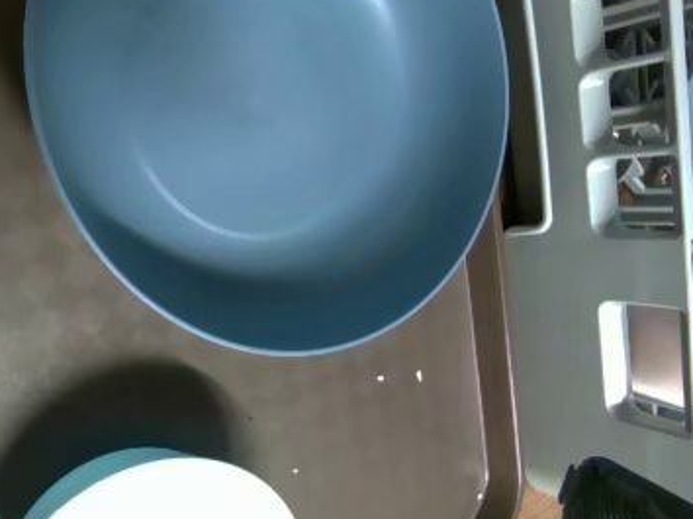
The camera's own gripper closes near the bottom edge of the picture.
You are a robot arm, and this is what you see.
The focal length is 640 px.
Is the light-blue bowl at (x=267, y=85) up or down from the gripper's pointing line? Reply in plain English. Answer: It's up in the gripper's frame.
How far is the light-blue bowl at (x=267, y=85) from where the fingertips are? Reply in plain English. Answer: The gap is 21.2 cm.
